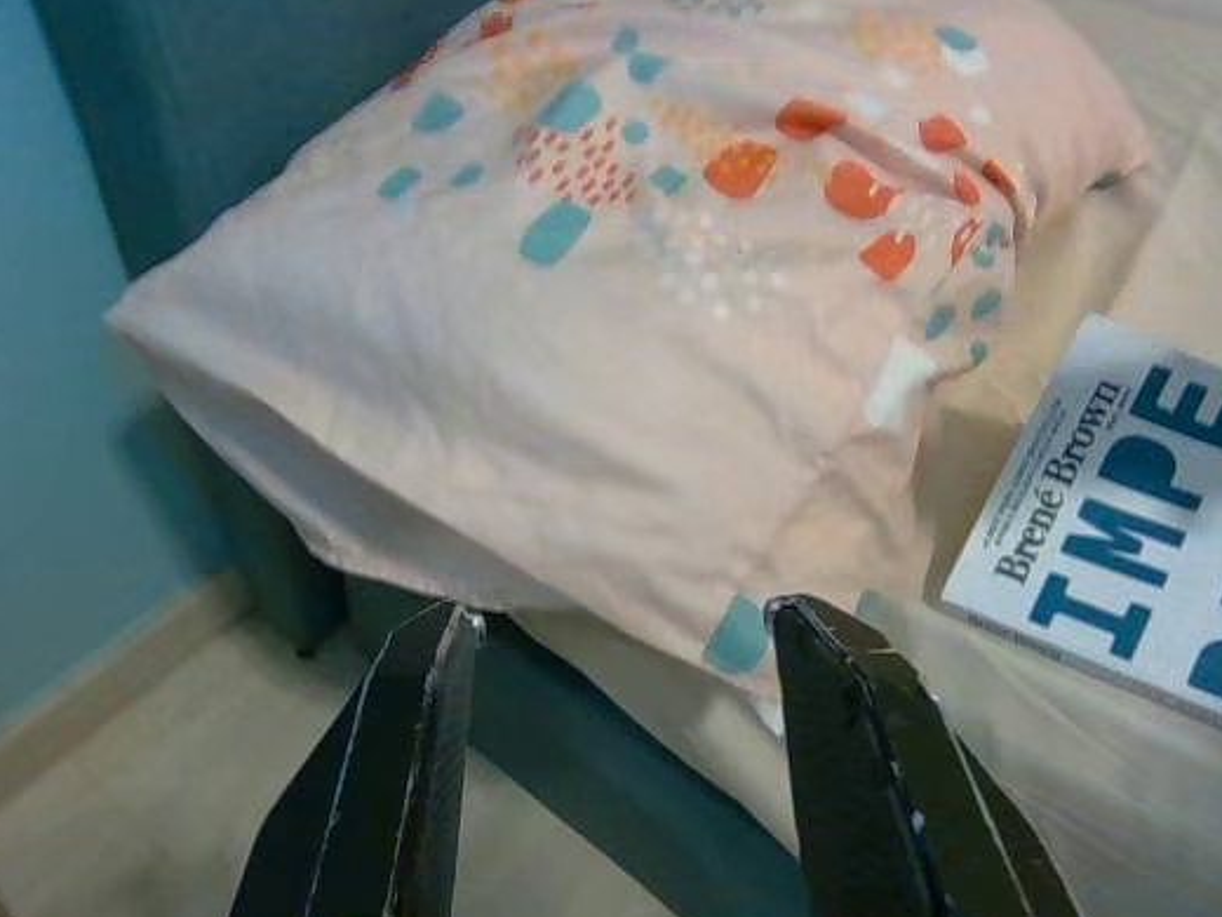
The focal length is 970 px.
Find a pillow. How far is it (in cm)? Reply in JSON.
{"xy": [647, 255], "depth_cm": 41.3}
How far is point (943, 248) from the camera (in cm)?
42.4
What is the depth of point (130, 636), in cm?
82.7
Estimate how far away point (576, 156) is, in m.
0.44
